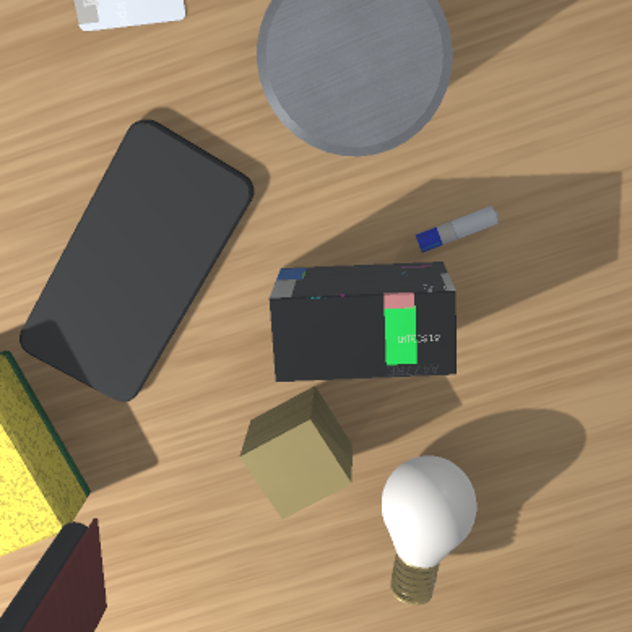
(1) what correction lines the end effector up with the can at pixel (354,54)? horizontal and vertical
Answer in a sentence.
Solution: In the wrist camera view, aligning the jaws with the can at pixel (354,54) takes a move of 1 inch to the left and 3 inches up.
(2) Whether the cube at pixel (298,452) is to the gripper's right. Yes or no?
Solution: no
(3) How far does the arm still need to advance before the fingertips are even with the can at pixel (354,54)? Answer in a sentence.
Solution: The fingertips would draw even with the can at pixel (354,54) after a forward move of 7 inches.
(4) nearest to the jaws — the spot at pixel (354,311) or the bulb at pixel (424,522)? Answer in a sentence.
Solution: Checking the spot at pixel (354,311) against the bulb at pixel (424,522), the one nearer my gripper is the spot at pixel (354,311).
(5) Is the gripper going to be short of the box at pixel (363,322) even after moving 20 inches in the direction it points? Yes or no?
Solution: no
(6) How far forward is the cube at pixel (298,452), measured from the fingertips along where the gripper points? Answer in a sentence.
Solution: Ignoring sideways offset, the cube at pixel (298,452) is ahead of the fingertips along the tool axis by 10 inches.
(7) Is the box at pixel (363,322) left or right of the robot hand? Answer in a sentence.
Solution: Horizontally, the box at pixel (363,322) is offset from the gripper to the left.
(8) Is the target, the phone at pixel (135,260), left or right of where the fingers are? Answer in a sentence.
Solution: With respect to the fingers, the phone at pixel (135,260) is located on the left.
